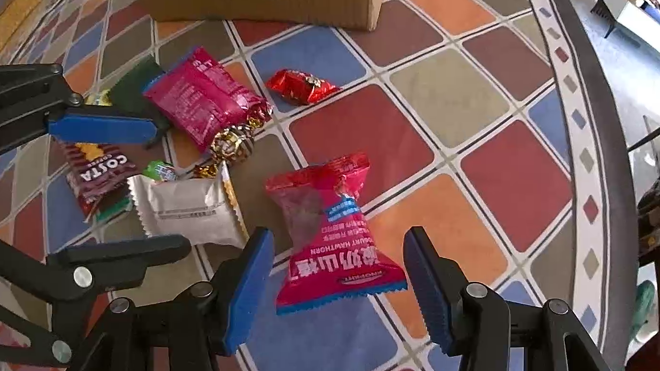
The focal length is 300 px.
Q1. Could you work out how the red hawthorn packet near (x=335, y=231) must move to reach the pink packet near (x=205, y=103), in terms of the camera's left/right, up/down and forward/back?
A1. left 3.2in / up 2.5in / forward 1.9in

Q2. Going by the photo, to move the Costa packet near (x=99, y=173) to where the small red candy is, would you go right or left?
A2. right

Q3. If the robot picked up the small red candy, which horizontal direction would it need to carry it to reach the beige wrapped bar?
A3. left

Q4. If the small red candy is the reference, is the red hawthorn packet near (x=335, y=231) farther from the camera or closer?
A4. closer

